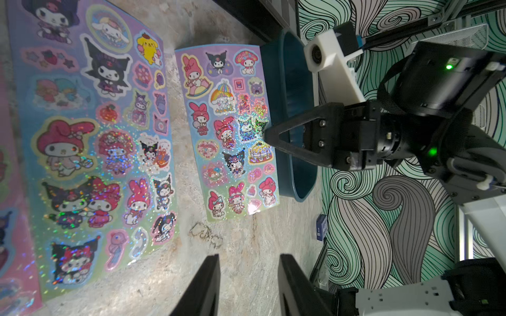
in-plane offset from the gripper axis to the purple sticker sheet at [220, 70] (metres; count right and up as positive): [-0.029, 0.084]
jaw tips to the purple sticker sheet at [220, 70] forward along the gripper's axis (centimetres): 13.1
